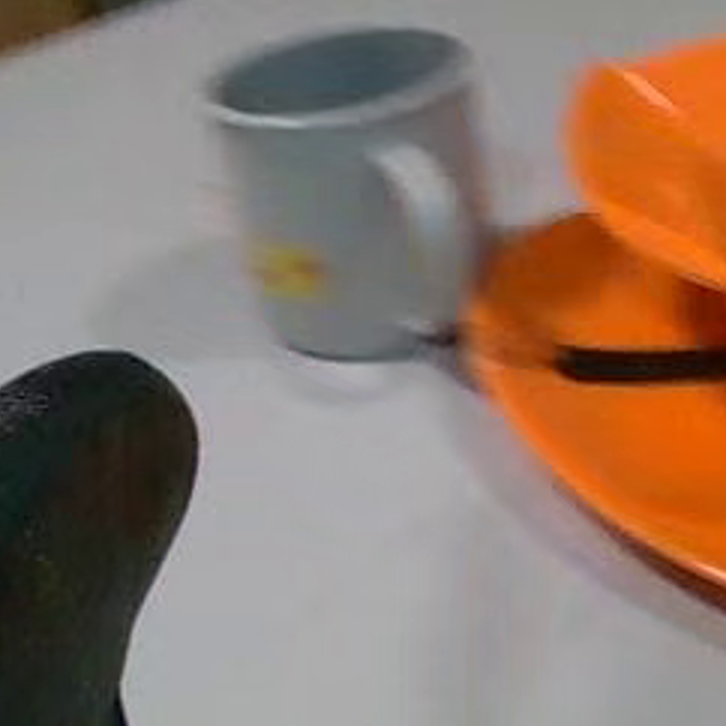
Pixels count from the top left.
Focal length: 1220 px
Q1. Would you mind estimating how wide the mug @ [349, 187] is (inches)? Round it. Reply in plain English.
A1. The physical width of the mug @ [349, 187] comes out to 3 in.

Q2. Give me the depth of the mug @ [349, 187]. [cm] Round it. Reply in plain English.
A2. Looking through the camera, the mug @ [349, 187] is about 33 cm away.

